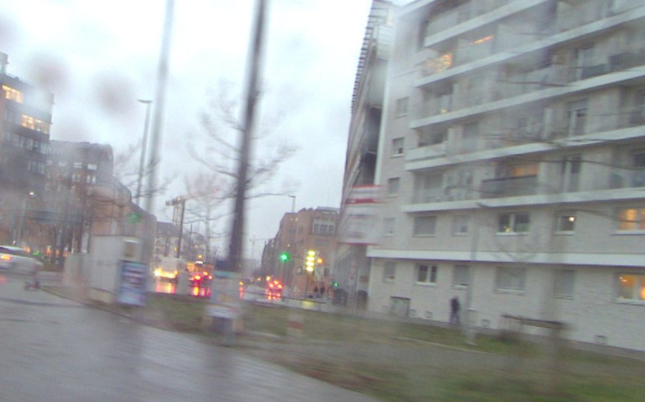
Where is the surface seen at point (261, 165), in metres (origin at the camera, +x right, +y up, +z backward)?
(-1.69, 0.93, -19.48)

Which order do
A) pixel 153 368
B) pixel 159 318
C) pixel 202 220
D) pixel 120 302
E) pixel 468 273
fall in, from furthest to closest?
pixel 468 273
pixel 202 220
pixel 159 318
pixel 120 302
pixel 153 368

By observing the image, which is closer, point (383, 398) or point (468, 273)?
point (383, 398)

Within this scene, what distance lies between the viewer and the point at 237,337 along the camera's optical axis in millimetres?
13709

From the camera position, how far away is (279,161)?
17567 mm

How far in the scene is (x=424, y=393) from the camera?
32.4 feet

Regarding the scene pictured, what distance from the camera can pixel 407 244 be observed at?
164 feet

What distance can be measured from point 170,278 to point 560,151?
216ft

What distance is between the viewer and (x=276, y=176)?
16160 millimetres

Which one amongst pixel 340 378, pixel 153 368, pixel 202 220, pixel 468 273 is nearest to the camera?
pixel 153 368

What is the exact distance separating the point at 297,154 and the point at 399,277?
34.2 m

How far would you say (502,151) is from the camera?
11.0 meters

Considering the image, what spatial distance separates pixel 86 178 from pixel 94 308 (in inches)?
376

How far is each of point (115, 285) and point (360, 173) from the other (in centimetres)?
4273

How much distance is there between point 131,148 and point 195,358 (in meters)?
18.4

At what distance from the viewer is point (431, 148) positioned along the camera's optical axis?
10401 mm

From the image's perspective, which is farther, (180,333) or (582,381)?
(582,381)

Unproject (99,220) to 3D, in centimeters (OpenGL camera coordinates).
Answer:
(-834, -64, -2563)

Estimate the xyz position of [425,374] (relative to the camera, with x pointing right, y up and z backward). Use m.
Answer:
(1.63, -2.72, -11.75)

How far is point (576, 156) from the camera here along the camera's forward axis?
10267 mm

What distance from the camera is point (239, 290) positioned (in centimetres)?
1402

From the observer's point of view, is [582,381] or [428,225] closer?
[582,381]

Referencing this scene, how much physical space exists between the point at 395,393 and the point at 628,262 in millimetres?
29827
